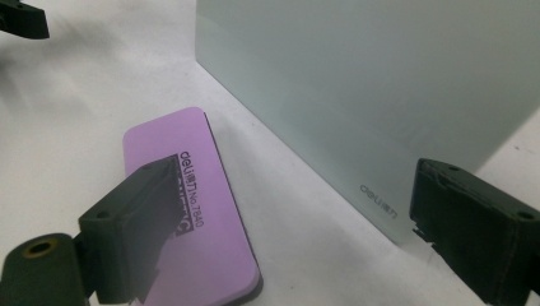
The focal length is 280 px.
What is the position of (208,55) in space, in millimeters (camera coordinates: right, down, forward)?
(-50, -79, 224)

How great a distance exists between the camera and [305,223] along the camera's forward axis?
0.149 meters

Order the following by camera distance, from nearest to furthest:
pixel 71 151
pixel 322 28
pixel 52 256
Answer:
pixel 52 256, pixel 322 28, pixel 71 151

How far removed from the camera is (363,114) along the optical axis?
0.421 ft

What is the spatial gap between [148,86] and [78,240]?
7.62 inches

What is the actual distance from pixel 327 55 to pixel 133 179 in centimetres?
10.3

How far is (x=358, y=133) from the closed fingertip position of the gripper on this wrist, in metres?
0.043

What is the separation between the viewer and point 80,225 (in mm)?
62

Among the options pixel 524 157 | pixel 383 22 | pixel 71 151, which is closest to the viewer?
pixel 383 22

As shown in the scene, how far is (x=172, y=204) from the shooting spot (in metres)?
0.093

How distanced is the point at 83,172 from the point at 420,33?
0.208m

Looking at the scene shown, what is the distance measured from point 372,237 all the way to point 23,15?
258 millimetres

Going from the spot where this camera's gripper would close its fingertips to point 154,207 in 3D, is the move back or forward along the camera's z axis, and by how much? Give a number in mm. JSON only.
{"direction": "back", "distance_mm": 33}

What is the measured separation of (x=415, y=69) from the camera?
10.5 cm

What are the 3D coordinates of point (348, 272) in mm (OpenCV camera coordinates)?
(38, 58, 133)

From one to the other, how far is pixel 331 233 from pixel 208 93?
0.459ft

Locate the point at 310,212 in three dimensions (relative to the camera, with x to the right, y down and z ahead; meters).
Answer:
(0.022, 0.033, 0.152)

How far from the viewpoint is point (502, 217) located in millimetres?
62

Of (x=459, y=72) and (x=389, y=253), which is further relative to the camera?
(x=389, y=253)

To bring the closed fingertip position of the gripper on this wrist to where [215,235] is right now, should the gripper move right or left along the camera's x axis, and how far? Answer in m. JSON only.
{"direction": "left", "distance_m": 0.032}

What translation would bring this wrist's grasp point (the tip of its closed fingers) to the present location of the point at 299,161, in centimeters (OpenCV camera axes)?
(1.0, -0.1, 6.0)

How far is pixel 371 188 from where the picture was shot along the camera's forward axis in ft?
0.451

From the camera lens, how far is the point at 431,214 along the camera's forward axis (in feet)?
0.274

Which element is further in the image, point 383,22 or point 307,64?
point 307,64

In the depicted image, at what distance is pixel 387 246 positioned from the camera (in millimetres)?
137

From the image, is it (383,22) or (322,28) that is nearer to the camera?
(383,22)

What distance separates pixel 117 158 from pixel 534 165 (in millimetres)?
255
